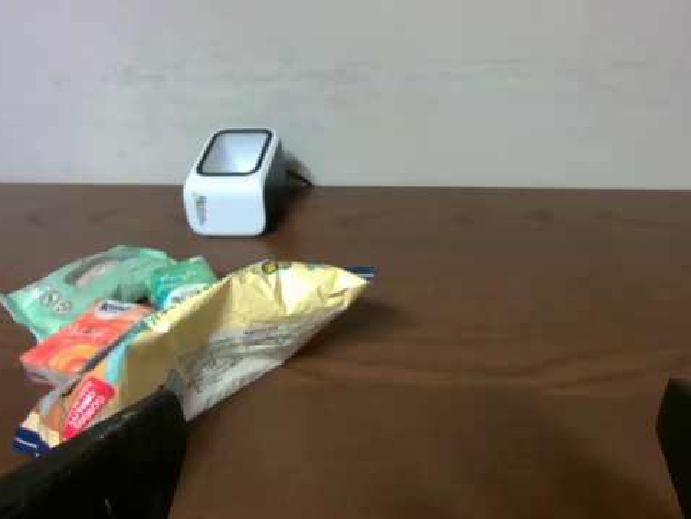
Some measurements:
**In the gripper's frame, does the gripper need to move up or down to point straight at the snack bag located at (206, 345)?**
Down.

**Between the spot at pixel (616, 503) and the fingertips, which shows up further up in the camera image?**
The fingertips.

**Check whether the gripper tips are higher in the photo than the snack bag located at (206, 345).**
No.

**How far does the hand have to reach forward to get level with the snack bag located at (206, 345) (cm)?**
16.1 cm.

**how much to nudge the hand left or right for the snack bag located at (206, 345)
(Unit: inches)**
Left 4.9 in.

